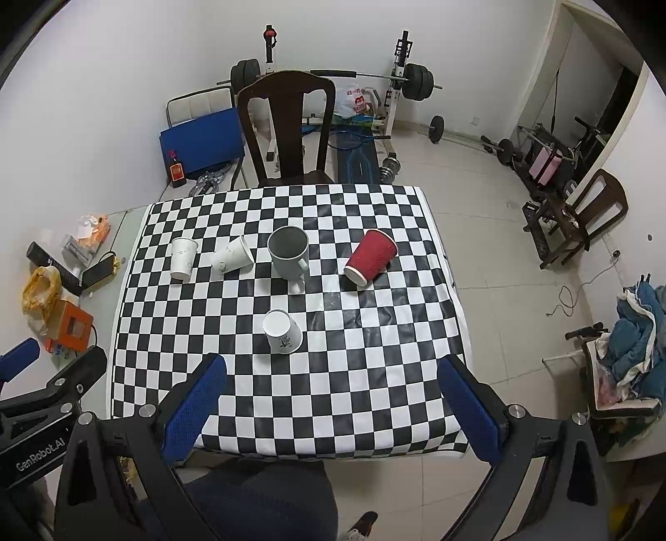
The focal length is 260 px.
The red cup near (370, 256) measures 3.2 inches across.
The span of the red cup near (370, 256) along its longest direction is 5.1 inches.
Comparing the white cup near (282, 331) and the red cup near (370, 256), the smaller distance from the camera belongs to the white cup.
